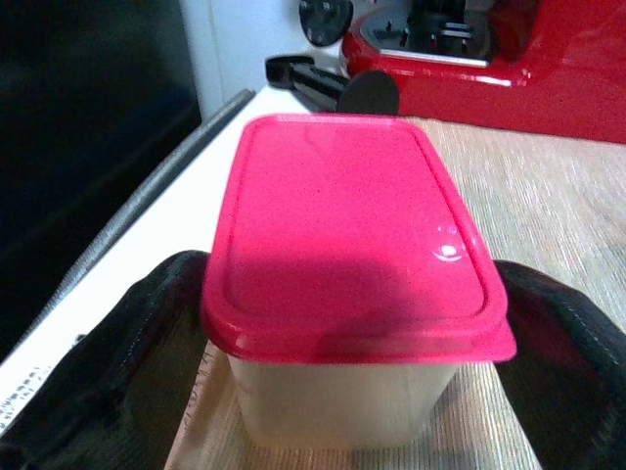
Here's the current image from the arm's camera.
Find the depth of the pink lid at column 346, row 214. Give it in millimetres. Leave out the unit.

97

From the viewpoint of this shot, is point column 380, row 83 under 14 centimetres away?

no

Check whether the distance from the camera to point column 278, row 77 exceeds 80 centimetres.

no

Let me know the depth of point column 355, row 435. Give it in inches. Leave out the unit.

4.2

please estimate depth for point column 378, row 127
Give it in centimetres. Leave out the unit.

12.7

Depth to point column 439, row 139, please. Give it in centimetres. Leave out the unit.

27.6

